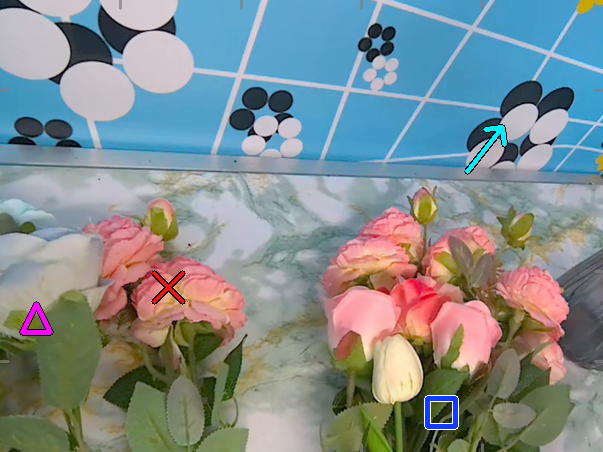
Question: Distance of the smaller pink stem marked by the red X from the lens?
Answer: 14 inches

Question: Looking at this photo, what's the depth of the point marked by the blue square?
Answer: 14 inches

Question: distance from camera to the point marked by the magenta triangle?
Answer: 12 inches

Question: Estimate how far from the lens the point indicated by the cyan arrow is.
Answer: 26 inches

